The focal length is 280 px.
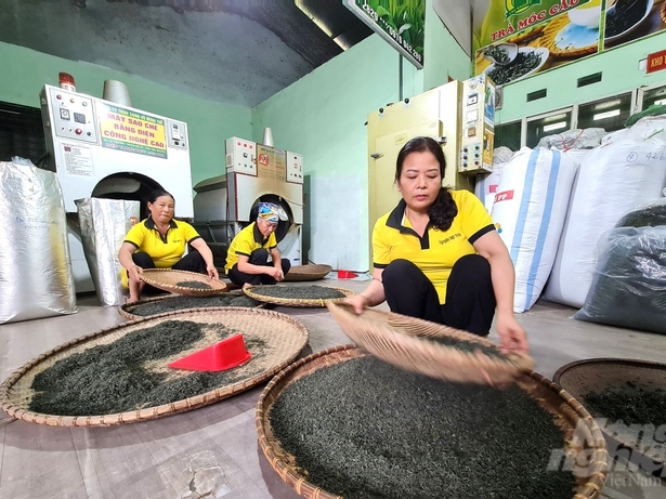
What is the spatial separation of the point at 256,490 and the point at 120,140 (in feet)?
8.83

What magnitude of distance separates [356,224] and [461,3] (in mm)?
2920

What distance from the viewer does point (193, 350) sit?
0.94 m

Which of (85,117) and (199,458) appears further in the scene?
(85,117)

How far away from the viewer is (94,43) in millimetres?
2905

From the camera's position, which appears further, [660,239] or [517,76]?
[517,76]

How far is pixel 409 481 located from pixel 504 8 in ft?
15.8

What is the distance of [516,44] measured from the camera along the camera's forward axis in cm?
332

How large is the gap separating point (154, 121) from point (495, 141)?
12.5 feet

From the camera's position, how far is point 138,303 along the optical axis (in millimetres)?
1617

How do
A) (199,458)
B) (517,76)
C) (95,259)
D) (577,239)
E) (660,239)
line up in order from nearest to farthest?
(199,458) < (660,239) < (577,239) < (95,259) < (517,76)

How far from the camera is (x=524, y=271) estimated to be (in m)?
1.60

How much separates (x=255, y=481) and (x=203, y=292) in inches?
47.7

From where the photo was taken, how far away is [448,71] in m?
3.05

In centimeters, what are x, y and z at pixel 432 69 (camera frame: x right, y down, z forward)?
(96, -173, 269)

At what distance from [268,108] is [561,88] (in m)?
3.66

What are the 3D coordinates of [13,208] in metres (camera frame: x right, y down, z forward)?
(-1.60, -0.21, 1.46)

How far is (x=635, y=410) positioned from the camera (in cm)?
62

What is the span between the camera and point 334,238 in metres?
3.42

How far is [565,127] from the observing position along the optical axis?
3.05m

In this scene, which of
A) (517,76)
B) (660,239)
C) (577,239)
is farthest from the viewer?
(517,76)

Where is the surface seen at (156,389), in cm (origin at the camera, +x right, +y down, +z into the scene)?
(-43, 34, 70)

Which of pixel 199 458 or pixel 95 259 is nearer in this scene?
pixel 199 458
